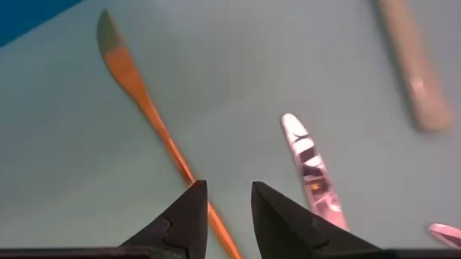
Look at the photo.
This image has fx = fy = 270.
Could a small rightward step, from the camera's view, help line the gripper up with the blade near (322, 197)? Answer: yes
Turn this picture through a full turn: is the blade then on the right or left of it? Answer: right
